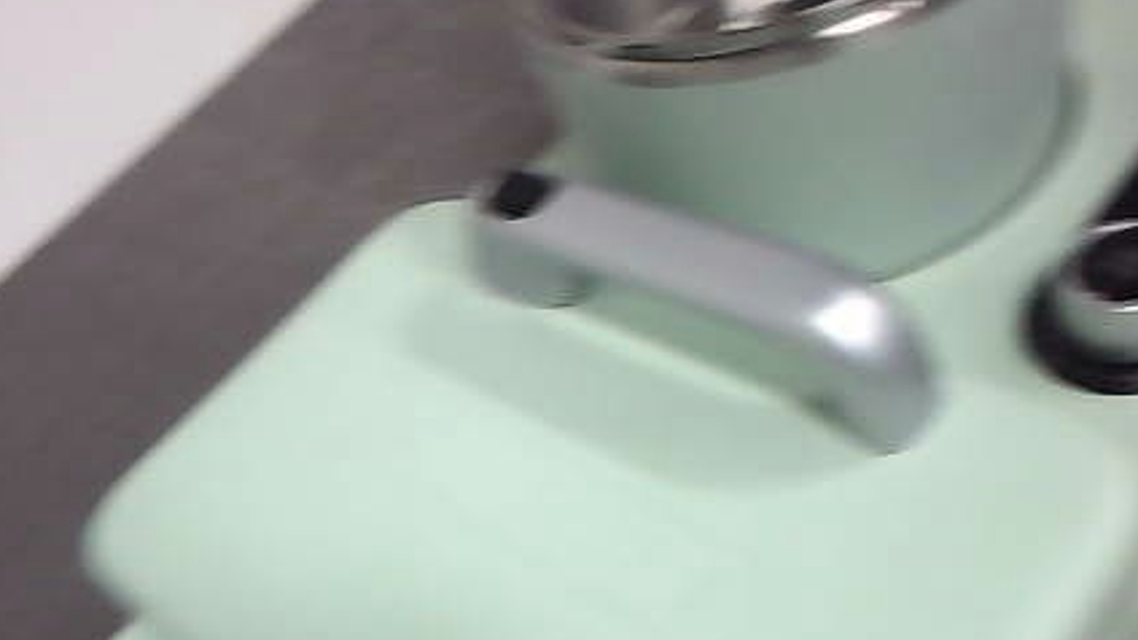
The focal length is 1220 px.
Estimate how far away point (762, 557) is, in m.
0.283
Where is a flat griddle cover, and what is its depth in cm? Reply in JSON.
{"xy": [663, 571], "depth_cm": 29.0}
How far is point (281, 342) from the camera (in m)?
0.400
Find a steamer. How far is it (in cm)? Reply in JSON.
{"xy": [824, 71], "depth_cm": 30.3}
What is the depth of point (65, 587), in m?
0.498
